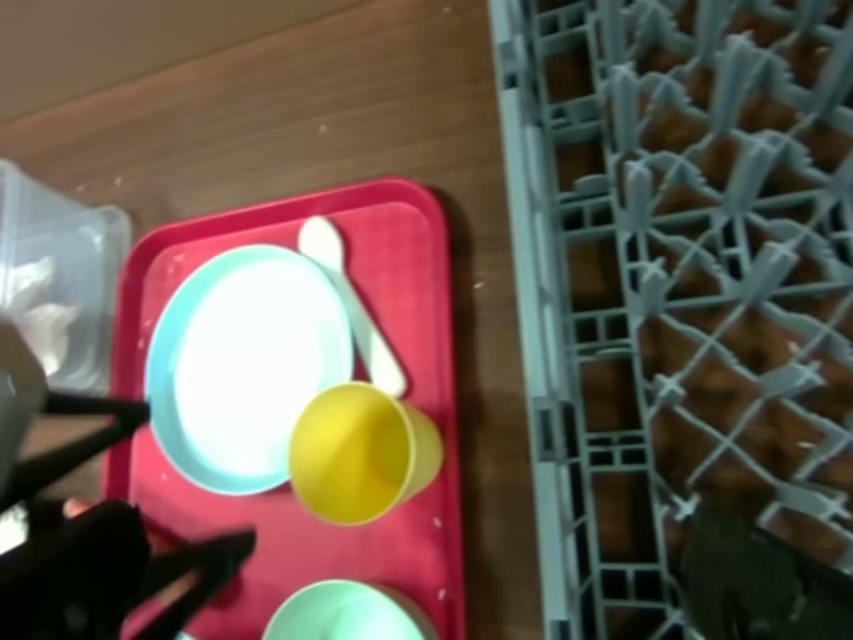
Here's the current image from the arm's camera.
**Along the direction of approach, how far does the yellow cup lie ahead of the tips (cm)? Just the number.**
23.2

**After going 21 cm forward, am I still short of the white spoon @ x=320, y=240?**
yep

**Where does the white spoon sit, left or right, with respect to the gripper?**
left

